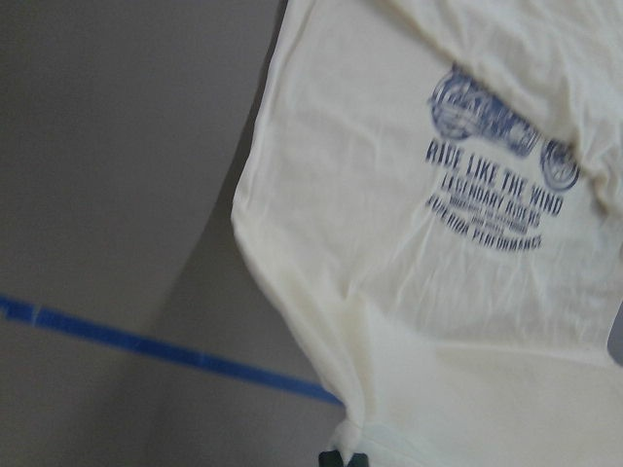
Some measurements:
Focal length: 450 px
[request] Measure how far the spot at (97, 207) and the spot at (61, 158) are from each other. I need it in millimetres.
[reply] Approx. 34 mm.
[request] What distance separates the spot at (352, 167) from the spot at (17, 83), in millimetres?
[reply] Approx. 211 mm.
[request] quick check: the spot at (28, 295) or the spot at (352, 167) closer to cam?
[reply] The spot at (28, 295).
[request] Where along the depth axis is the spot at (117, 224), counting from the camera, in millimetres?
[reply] Approx. 267 mm.
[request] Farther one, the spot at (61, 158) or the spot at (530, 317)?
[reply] The spot at (530, 317).
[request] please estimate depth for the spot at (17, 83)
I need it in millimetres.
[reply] Approx. 251 mm.
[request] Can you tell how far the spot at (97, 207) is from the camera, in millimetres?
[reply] Approx. 265 mm.
